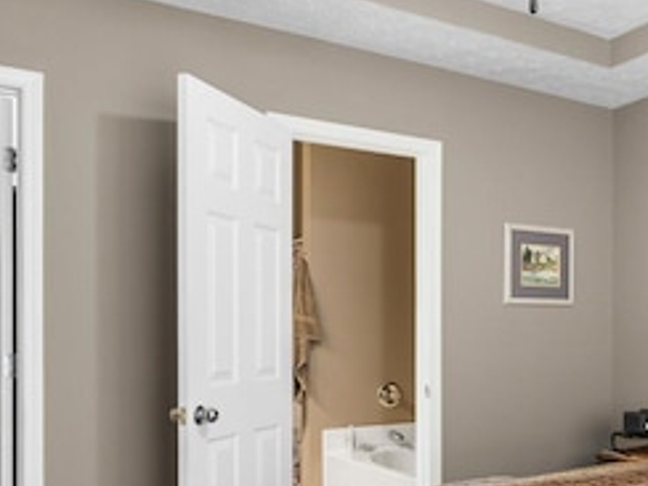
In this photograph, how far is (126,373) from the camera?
10.5 feet

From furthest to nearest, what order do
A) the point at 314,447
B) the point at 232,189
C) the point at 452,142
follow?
1. the point at 314,447
2. the point at 452,142
3. the point at 232,189

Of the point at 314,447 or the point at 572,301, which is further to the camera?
the point at 314,447

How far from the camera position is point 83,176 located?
3.19 metres

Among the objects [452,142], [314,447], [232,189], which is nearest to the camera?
[232,189]

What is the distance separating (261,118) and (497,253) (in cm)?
132

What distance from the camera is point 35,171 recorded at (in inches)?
122

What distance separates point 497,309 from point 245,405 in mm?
1394

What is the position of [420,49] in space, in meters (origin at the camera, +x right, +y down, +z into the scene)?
(0.43, -0.82, 3.59)

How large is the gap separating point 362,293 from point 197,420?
264cm

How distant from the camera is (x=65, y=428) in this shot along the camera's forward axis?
308 centimetres

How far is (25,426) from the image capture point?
3013 millimetres

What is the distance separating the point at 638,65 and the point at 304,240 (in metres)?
2.33

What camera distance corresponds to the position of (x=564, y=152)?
4082mm

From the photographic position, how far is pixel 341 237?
525cm

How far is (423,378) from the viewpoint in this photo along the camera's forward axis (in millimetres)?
3733

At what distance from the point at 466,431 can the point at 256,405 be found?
1.13 meters

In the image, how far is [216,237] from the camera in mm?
2969

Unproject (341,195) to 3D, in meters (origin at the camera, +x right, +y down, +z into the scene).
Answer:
(0.14, -0.29, 5.26)

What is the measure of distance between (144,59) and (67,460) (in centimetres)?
146

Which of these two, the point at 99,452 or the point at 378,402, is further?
the point at 378,402

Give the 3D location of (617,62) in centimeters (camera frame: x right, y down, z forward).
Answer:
(132, -82, 360)

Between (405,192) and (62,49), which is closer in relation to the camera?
(62,49)
